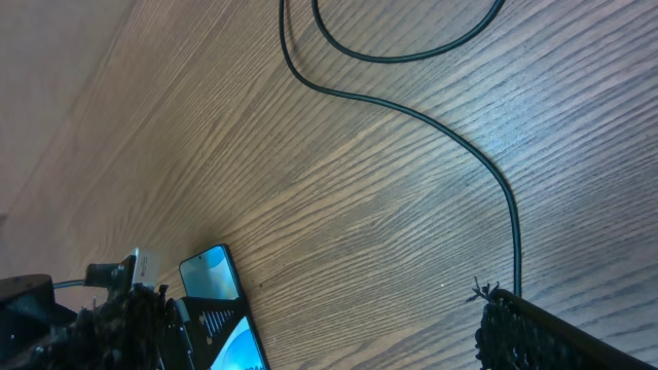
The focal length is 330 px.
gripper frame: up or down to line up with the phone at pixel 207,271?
Move down.

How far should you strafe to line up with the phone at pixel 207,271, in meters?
About 0.142 m to the left.

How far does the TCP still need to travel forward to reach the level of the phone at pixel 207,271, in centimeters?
24.2 cm ahead.

